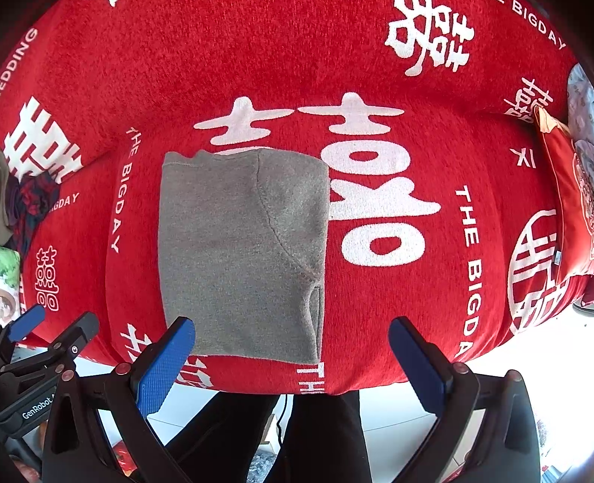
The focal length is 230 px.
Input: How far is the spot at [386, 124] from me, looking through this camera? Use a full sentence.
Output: The image puts the spot at [386, 124] at a depth of 13.0 inches.
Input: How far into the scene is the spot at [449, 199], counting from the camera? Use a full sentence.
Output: The spot at [449, 199] appears at a camera distance of 11.8 inches.
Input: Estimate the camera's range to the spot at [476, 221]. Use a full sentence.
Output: The range from the camera to the spot at [476, 221] is 11.5 inches.
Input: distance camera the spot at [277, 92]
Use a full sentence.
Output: The distance between the lens and the spot at [277, 92] is 13.3 inches.
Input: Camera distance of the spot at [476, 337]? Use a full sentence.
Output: Along the camera's viewing axis, the spot at [476, 337] is 11.0 inches out.
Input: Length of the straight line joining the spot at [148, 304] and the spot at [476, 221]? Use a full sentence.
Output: The distance from the spot at [148, 304] to the spot at [476, 221] is 21.5 inches.
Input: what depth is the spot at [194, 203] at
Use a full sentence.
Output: Measured from the camera, the spot at [194, 203] is 10.8 inches away.
